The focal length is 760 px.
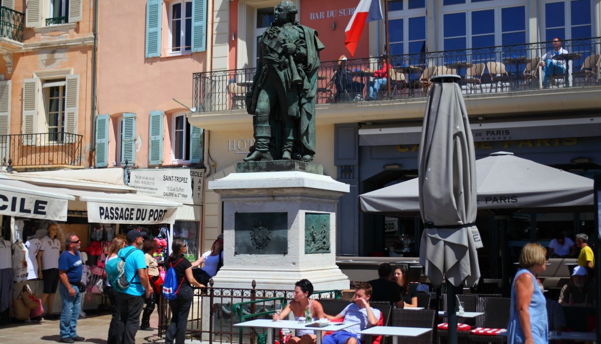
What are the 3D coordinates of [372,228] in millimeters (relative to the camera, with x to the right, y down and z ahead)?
(1829, 1421, 19141)

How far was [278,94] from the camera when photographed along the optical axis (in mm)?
9148

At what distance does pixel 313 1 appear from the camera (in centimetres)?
2002

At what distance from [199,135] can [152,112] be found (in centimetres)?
156

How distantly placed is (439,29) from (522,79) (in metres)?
2.62

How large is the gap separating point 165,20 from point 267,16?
291 centimetres

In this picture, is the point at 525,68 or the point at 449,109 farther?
the point at 525,68

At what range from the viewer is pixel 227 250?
9.00m

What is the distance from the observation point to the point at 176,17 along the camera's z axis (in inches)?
851

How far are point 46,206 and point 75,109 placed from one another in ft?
34.1

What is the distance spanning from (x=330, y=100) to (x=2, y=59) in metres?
10.5

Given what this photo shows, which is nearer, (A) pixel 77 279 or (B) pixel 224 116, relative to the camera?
(A) pixel 77 279

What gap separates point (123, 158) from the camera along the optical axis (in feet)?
70.4

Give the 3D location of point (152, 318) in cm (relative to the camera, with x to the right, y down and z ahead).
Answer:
(-275, 272, 1402)

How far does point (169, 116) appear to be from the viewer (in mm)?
21266

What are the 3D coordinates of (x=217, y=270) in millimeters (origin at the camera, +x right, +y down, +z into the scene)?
(-1158, 1376, 10547)

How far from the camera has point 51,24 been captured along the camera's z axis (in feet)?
74.2

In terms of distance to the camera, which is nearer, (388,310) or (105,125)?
(388,310)

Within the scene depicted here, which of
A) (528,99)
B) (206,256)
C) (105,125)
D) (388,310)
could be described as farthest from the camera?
(105,125)

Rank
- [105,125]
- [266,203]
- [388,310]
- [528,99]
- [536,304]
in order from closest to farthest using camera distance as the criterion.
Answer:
[536,304] < [388,310] < [266,203] < [528,99] < [105,125]

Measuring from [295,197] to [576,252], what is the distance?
905cm

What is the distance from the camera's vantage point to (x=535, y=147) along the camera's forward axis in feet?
56.9

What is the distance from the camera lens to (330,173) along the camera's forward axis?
63.0 feet
